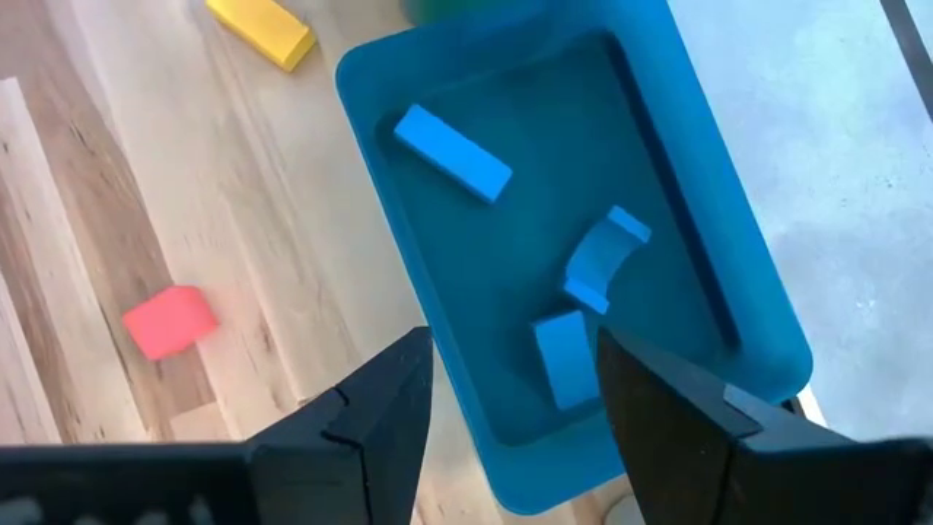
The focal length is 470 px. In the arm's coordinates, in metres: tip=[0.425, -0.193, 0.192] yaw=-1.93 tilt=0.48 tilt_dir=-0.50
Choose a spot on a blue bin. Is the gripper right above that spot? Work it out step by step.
Blue bin: at (685, 277)
Where the gripper would land: (467, 329)
Gap right in the image ≈ 0.148 m
Gap up in the image ≈ 0.035 m
Image right, in the arm's axes = (cos(yaw), sin(yaw)) = (cos(-1.93), sin(-1.93)) = (-0.352, -0.936)
Image up, in the arm's axes = (-sin(yaw), cos(yaw)) = (0.936, -0.352)
Move = gap right × image right + gap up × image up = 0.148 × (-0.352, -0.936) + 0.035 × (0.936, -0.352) = (-0.019, -0.151) m
Goal = tip + move = (0.425, -0.193) + (-0.019, -0.151) = (0.406, -0.344) m
Distance to move = √((-0.019)² + (-0.151)²) = 0.152 m
Lined up (within 0.02 m)? 0.152 ≥ 0.02, so no
